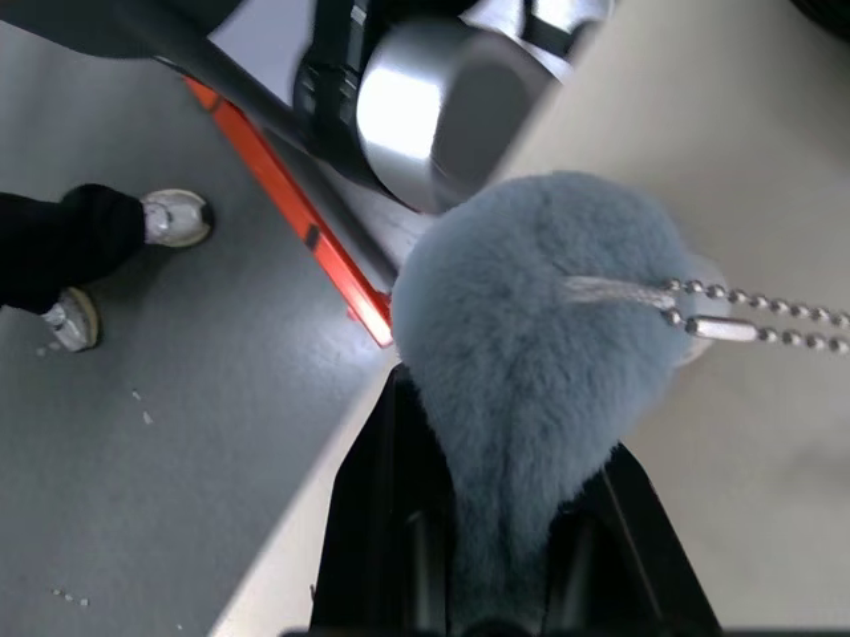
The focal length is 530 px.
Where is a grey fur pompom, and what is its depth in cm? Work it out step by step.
Pixel: (545, 360)
Opposite edges: (393, 317), (612, 448)
Size in pixels = √((612 − 393)² + (448 − 317)²) = 255 px
Real size ≈ 3.2 cm
Depth = focal length × real size / size in pixels = 530 × 3.2 / 255 = 6.7 cm
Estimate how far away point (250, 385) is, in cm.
94.8
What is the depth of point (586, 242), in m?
0.067
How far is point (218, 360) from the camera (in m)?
0.962
